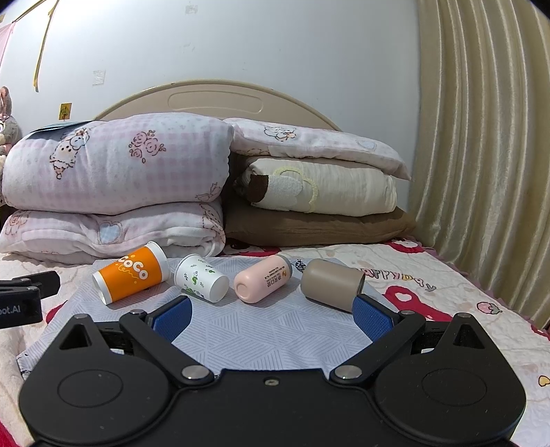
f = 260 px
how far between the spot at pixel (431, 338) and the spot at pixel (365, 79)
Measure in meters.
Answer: 1.403 metres
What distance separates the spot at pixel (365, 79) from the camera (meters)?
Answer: 1.151 metres
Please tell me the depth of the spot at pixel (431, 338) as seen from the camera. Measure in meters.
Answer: 0.078 metres
